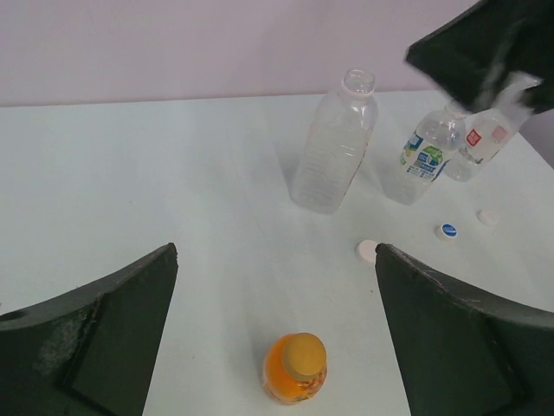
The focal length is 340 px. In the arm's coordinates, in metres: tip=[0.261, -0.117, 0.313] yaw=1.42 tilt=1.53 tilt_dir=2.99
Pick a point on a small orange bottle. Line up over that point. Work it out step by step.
Small orange bottle: pixel (295, 364)
Going straight down, the gripper lands at: (241, 383)
Error right in the picture ≈ 0.043 m
Error up in the picture ≈ -0.004 m
Picture right, in the arm's axes = (cos(yaw), sin(yaw)) = (cos(1.42), sin(1.42)) = (0.150, 0.989)
Picture up, in the arm's axes = (-sin(yaw), cos(yaw)) = (-0.989, 0.150)
Move = error right × picture right + error up × picture up = 0.043 × (0.150, 0.989) + (-0.004) × (-0.989, 0.150) = (0.010, 0.042) m
New position = tip + move = (0.261, -0.117) + (0.010, 0.042) = (0.271, -0.075) m
Length of the move = √(0.010² + 0.042²) = 0.043 m
Lined up to begin with (within 0.02 m)? 0.043 ≥ 0.02, so no
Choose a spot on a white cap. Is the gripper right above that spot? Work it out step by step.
White cap: pixel (366, 247)
Going straight down, the gripper lands at: (241, 383)
Error right in the picture ≈ 0.181 m
Error up in the picture ≈ 0.195 m
Picture right, in the arm's axes = (cos(yaw), sin(yaw)) = (cos(1.42), sin(1.42)) = (0.150, 0.989)
Picture up, in the arm's axes = (-sin(yaw), cos(yaw)) = (-0.989, 0.150)
Move = error right × picture right + error up × picture up = 0.181 × (0.150, 0.989) + 0.195 × (-0.989, 0.150) = (-0.166, 0.208) m
New position = tip + move = (0.261, -0.117) + (-0.166, 0.208) = (0.095, 0.091) m
Length of the move = √((-0.166)² + 0.208²) = 0.266 m
Lined up (within 0.02 m)? 0.266 ≥ 0.02, so no
